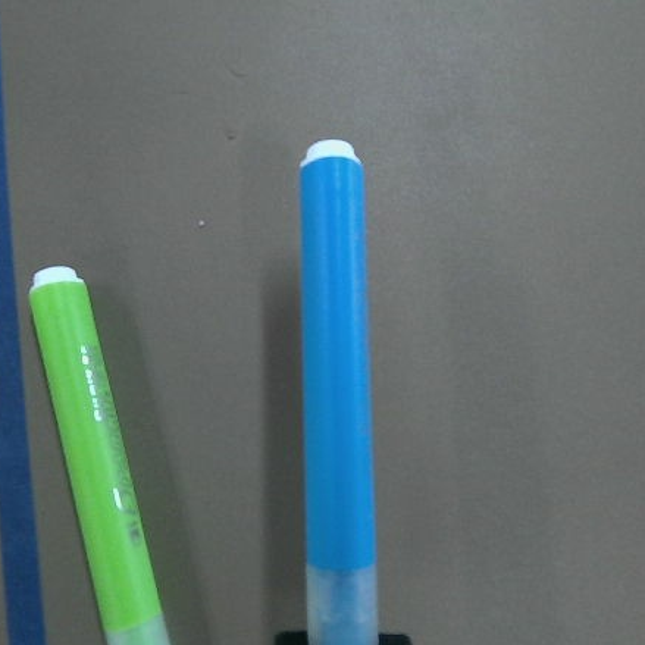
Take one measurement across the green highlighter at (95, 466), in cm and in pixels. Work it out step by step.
Actual size ≈ 1.6 cm
Opposite edges: (66, 473), (127, 459)
Size in pixels = √((127 - 66)² + (473 - 459)²) = 63 px
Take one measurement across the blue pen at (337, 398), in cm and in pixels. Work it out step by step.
Actual size ≈ 1.5 cm
Opposite edges: (302, 400), (371, 398)
Size in pixels = √((371 - 302)² + (400 - 398)²) = 69 px
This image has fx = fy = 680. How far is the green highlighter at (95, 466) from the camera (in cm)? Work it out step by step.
Distance = focal length × actual size / size in pixels = 680 × 1.6 / 63 = 17.3 cm
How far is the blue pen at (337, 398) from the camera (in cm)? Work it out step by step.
Distance = focal length × actual size / size in pixels = 680 × 1.5 / 69 = 14.8 cm
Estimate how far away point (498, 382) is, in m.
0.193
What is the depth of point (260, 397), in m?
0.191
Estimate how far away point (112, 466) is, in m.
0.176
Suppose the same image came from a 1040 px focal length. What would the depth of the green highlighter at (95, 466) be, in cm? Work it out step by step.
Distance = focal length × actual size / size in pixels = 1040 × 1.6 / 63 = 26.4 cm
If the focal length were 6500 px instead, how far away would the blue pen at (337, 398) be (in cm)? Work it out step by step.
Distance = focal length × actual size / size in pixels = 6500 × 1.5 / 69 = 141.3 cm
